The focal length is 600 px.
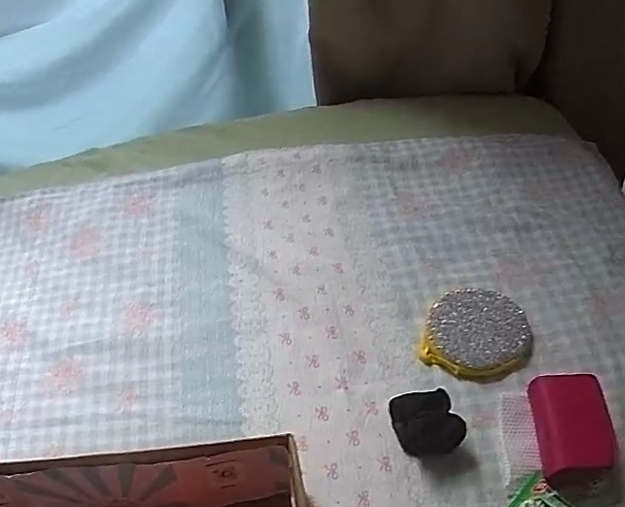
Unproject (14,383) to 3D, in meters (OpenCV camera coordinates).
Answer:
(-0.344, 0.137, 0.614)

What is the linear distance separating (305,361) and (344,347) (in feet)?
0.14

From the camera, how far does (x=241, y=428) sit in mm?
552

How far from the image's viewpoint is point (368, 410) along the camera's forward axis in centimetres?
55.4

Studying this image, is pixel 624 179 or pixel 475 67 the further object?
pixel 624 179

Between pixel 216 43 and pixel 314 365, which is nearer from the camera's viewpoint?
pixel 314 365

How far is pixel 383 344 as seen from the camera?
60.6cm

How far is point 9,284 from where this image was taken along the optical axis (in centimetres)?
73.2

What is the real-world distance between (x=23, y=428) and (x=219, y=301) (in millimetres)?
262

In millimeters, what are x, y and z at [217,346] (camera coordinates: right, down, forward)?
(-101, 97, 625)

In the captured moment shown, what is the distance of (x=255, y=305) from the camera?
2.161ft

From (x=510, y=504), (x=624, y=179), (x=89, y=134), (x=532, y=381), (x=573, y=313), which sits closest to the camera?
(x=510, y=504)

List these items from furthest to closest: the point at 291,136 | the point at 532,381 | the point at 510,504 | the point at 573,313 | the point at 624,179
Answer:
the point at 624,179, the point at 291,136, the point at 573,313, the point at 532,381, the point at 510,504

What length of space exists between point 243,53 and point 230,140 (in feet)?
0.98

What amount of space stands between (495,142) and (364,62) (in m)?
0.25

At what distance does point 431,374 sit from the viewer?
0.57 meters

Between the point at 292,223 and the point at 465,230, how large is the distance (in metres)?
0.21

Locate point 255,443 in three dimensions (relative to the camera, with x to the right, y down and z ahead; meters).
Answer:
(-0.044, 0.143, 0.437)

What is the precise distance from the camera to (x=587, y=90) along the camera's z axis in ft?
2.99

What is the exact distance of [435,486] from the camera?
49.0 cm

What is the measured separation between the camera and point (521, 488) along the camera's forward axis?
47.0 cm

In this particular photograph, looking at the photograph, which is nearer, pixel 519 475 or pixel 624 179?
pixel 519 475

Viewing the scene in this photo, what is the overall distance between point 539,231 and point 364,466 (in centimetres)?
37.0
